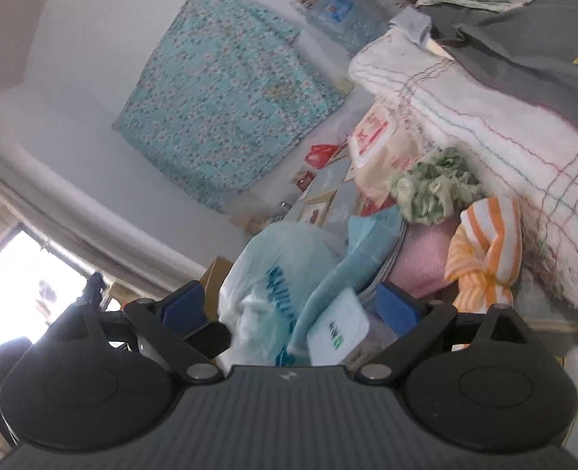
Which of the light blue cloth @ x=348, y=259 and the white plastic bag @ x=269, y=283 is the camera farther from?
The white plastic bag.
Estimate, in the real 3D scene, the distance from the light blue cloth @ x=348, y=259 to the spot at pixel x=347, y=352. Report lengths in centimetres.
Roughly 8.0cm.
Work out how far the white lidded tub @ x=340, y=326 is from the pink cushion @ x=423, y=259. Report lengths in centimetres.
Roughly 8.3cm.
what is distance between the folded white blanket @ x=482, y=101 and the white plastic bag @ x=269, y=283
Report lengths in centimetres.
Roughly 27.7cm.
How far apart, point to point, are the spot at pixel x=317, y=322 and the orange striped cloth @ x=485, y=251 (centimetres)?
Roughly 15.3cm.
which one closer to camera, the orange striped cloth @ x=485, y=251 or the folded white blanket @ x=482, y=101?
The orange striped cloth.
